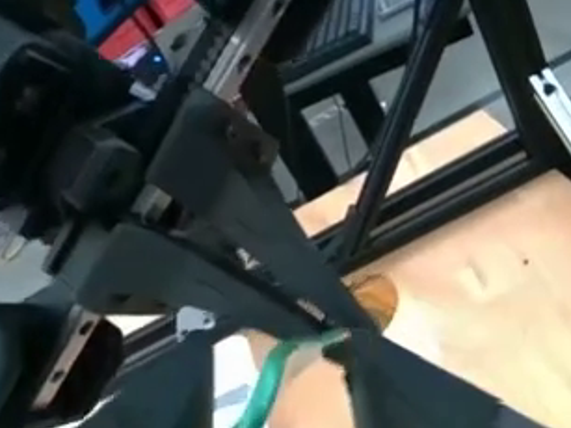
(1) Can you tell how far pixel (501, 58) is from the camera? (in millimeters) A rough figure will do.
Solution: I'd say 590 mm.
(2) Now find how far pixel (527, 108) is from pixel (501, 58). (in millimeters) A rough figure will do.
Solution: Around 58 mm.
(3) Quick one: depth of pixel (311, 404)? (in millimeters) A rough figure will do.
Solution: 542 mm from the camera.
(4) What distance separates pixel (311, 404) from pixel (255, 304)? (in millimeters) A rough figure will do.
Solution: Somewhere around 401 mm.
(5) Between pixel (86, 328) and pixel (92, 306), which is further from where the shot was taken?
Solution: Pixel (86, 328) is further.
